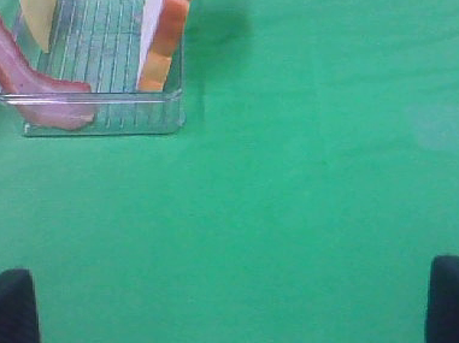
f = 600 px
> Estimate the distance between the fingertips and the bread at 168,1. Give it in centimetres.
32.9 cm.
